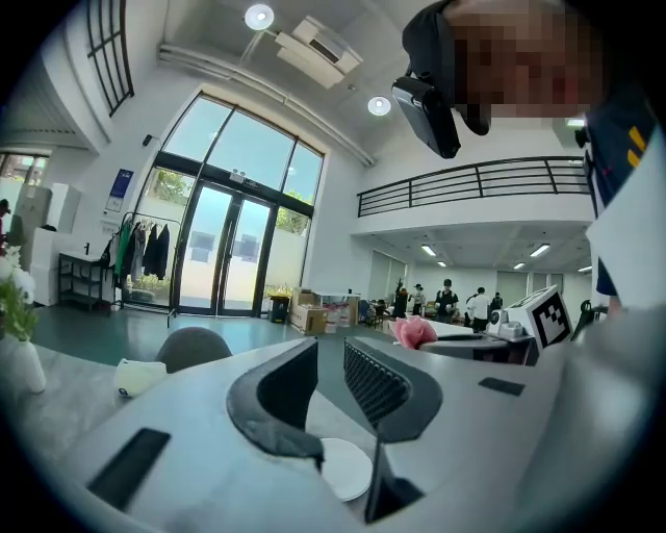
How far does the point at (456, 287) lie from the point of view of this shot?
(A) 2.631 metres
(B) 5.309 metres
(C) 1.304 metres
B

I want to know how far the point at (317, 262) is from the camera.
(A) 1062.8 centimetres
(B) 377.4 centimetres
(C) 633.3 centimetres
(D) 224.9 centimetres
B

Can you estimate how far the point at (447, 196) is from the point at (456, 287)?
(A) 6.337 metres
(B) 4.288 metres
B

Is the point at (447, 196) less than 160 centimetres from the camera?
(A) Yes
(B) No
B

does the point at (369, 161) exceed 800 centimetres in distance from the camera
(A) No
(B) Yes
A

